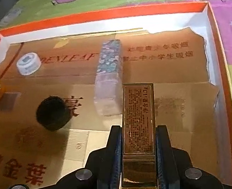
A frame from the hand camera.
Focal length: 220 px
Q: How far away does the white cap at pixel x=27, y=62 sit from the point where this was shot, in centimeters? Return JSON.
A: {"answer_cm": 24.6}
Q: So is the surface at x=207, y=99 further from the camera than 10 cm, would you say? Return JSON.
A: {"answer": true}
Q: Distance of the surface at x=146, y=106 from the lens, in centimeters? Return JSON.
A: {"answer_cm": 12.1}
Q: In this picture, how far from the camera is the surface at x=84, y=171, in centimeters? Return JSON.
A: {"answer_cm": 8.4}
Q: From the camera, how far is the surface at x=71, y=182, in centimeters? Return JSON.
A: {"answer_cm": 7.8}
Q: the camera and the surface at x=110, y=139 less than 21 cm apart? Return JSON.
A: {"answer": true}
